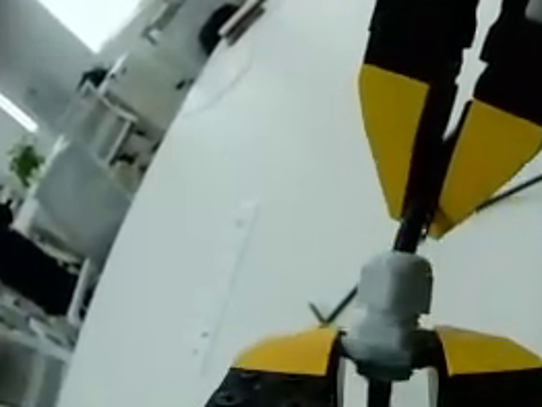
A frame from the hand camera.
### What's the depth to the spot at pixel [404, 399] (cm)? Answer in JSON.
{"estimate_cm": 37.3}

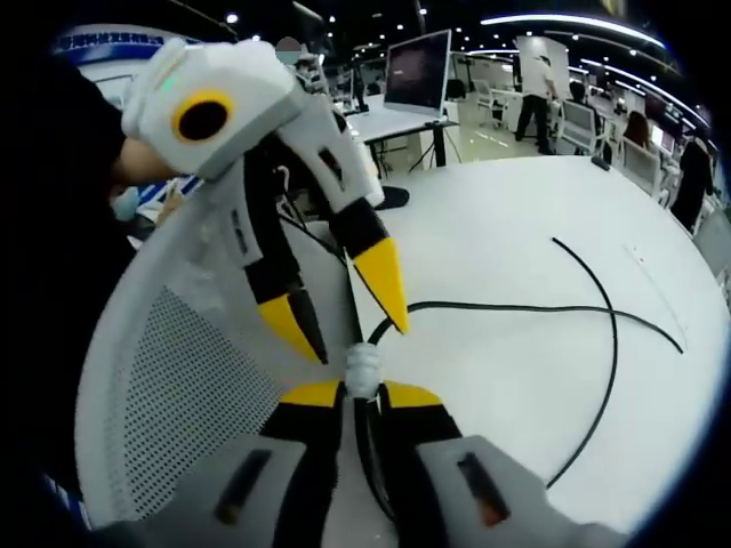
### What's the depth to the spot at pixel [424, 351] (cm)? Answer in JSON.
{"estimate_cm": 26.6}

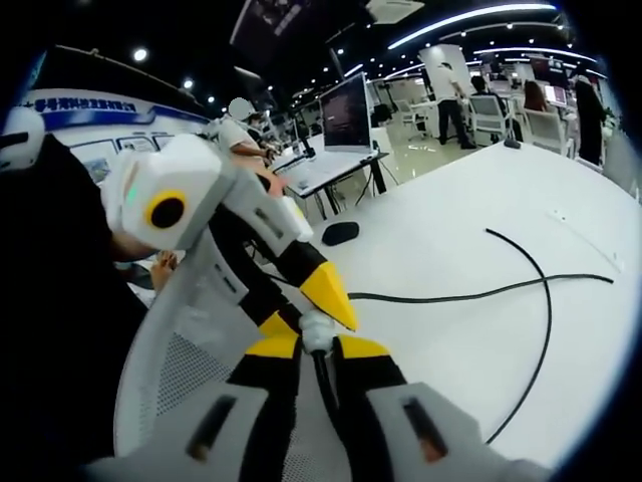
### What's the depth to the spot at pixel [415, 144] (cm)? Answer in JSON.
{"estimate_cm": 352.3}

